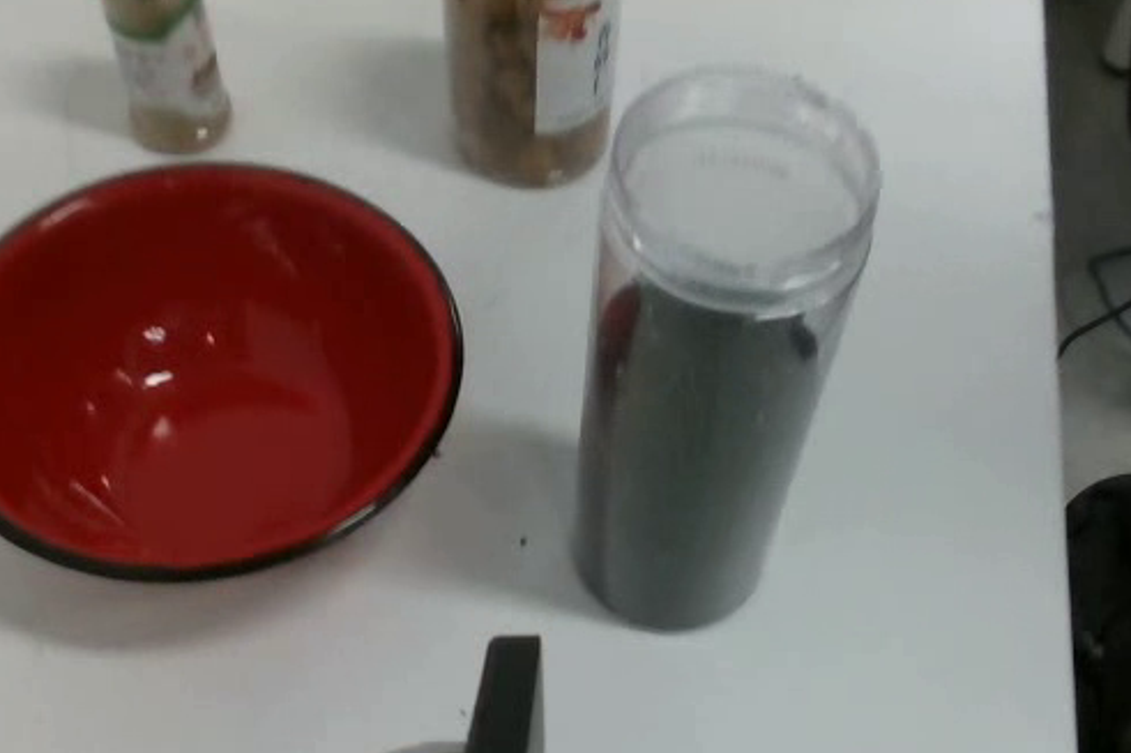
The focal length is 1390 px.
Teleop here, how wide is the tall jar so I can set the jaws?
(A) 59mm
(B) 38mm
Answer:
A
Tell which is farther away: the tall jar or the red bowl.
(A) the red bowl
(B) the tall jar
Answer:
A
